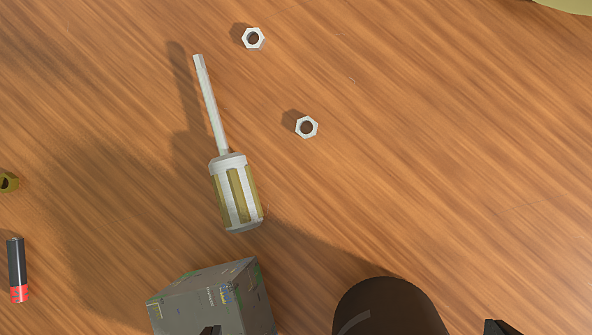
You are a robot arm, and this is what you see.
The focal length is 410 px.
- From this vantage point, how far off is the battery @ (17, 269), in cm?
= 28.5
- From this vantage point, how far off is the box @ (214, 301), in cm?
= 21.7
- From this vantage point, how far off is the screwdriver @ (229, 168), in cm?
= 24.6
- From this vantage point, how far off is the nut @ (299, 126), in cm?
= 25.7
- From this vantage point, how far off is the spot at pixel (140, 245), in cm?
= 28.2
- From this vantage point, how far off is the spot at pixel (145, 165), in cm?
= 27.9
